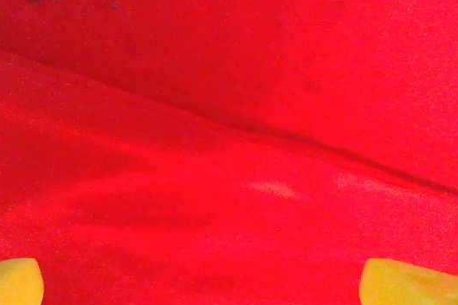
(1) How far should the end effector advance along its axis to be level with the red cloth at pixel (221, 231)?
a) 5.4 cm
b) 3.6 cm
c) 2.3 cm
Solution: a)
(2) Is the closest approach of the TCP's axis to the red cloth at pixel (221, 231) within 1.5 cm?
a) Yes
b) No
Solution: b)
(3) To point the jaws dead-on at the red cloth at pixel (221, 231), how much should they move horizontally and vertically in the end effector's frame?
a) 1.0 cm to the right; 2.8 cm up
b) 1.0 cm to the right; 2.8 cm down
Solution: b)
